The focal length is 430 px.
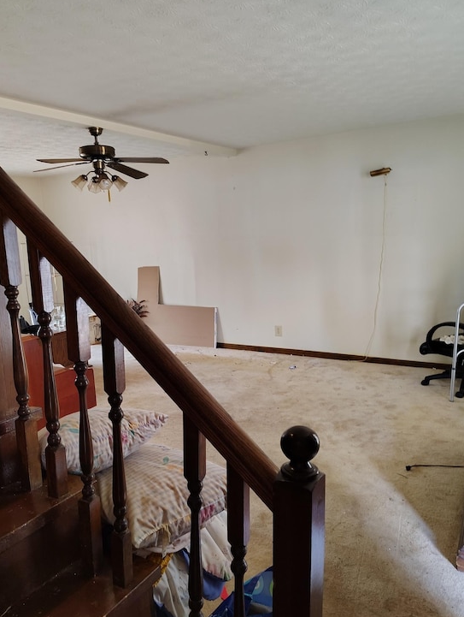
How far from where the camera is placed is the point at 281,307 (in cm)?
514

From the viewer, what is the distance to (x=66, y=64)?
98.1 inches

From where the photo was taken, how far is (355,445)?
2874 mm

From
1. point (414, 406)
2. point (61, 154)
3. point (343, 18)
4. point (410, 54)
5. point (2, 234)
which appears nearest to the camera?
point (2, 234)

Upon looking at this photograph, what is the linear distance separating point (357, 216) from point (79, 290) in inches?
162

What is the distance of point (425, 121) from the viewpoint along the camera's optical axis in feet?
13.6

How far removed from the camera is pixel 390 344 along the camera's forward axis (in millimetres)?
4586

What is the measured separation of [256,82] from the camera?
292 centimetres

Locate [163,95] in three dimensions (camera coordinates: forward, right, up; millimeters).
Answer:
(3136, -496, 1533)

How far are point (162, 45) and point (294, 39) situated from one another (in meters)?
0.69

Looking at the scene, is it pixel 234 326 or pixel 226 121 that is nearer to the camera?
pixel 226 121

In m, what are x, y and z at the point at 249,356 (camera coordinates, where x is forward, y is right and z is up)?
(5.14, 0.21, -0.58)

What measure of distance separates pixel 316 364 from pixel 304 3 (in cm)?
345

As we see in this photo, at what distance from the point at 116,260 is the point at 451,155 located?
445 cm

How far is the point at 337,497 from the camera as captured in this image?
90.4 inches

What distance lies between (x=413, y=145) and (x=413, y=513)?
11.2ft

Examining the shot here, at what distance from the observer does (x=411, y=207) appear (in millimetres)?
4309

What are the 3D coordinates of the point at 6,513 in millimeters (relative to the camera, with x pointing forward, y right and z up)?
(980, -537, -488)

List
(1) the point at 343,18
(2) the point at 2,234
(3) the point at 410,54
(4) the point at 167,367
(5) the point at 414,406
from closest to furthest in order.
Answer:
1. (4) the point at 167,367
2. (2) the point at 2,234
3. (1) the point at 343,18
4. (3) the point at 410,54
5. (5) the point at 414,406

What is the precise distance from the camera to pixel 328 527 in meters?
2.05

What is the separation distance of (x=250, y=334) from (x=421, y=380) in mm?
2061

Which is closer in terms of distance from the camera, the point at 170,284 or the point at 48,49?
the point at 48,49

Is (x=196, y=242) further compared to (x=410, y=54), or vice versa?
(x=196, y=242)
